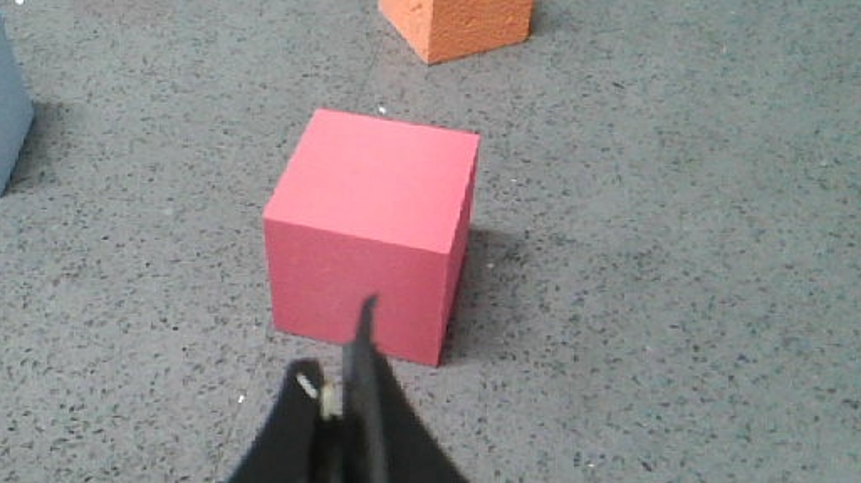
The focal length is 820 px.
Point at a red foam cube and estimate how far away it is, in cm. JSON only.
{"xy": [368, 210], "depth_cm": 26.7}
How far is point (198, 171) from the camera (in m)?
0.374
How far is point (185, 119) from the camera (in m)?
0.403
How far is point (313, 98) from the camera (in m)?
0.412
